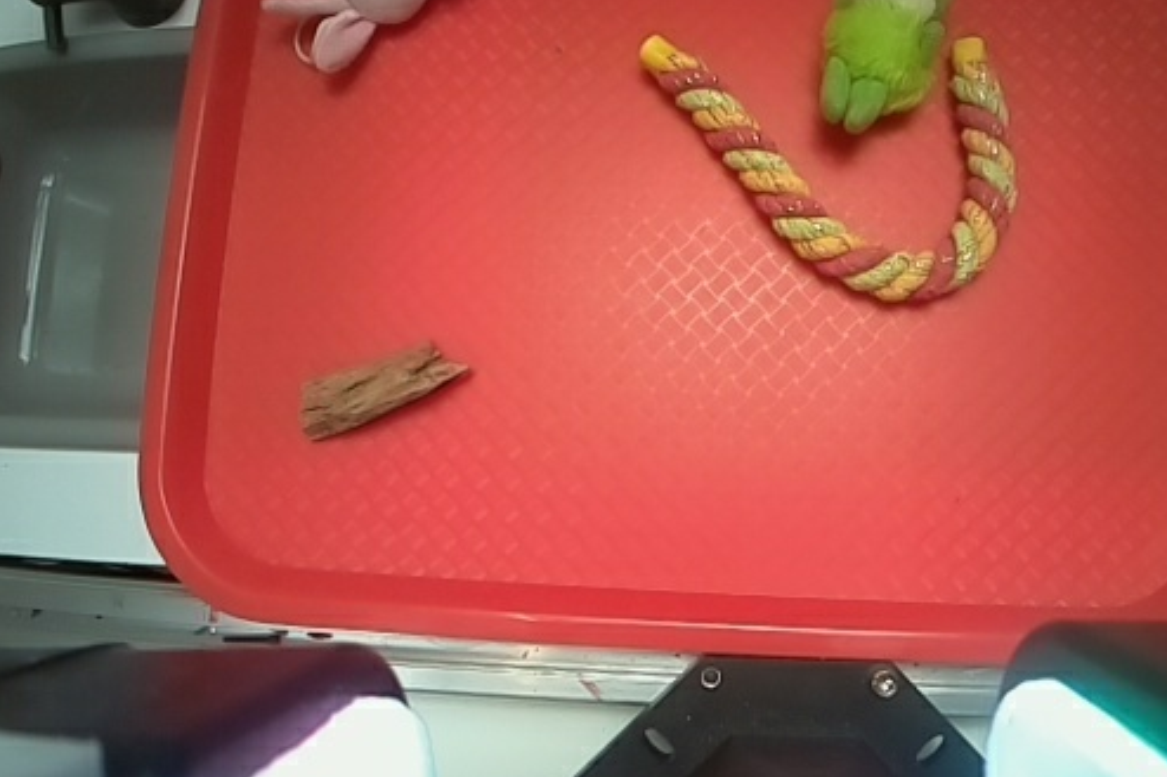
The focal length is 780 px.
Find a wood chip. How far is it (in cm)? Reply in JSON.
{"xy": [343, 400], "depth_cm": 29.5}
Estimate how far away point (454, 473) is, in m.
0.296
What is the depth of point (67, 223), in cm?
31.7
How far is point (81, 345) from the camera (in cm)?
31.4
